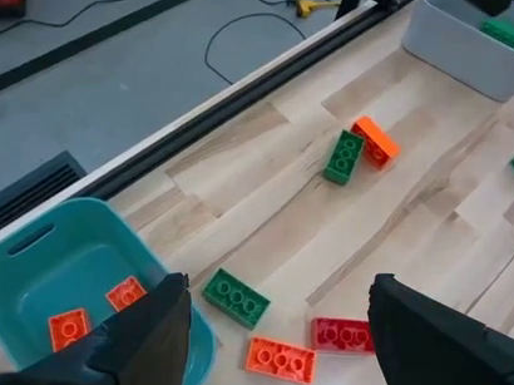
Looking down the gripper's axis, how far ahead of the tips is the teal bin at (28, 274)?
0.259 m

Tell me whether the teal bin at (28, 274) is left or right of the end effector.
left

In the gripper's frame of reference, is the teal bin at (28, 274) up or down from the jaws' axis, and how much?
down 0.130 m

